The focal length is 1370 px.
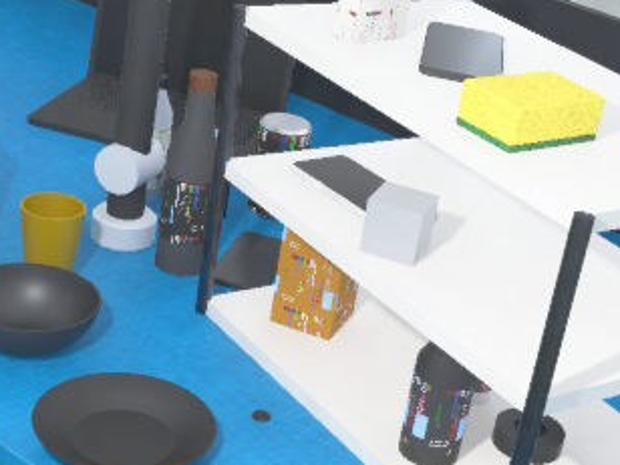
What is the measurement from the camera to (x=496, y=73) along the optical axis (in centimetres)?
124.8

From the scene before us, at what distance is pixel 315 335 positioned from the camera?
1.438 meters

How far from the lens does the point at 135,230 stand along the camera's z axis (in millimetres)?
1573

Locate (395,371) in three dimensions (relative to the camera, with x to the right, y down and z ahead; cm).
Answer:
(8.7, 14.2, 139.9)

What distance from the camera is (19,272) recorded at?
1.418 meters

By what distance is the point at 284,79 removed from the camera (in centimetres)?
198.7

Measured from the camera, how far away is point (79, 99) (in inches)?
77.34

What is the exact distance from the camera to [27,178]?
68.04 inches

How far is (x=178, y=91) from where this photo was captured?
6.658 ft

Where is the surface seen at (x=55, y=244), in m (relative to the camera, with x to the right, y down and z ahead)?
(-0.264, 0.013, 1.439)

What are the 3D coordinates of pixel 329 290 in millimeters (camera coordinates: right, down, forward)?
(20, 60, 1413)

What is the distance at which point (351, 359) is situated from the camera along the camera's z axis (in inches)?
55.42
